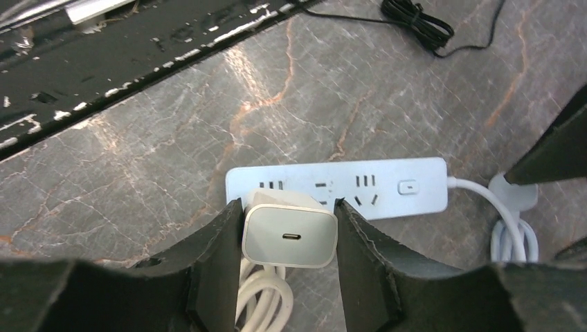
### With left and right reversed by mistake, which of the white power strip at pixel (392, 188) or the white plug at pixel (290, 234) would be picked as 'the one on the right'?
the white plug

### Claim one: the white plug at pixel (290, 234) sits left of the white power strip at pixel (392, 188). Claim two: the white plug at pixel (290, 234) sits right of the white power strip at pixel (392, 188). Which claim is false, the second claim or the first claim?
the second claim

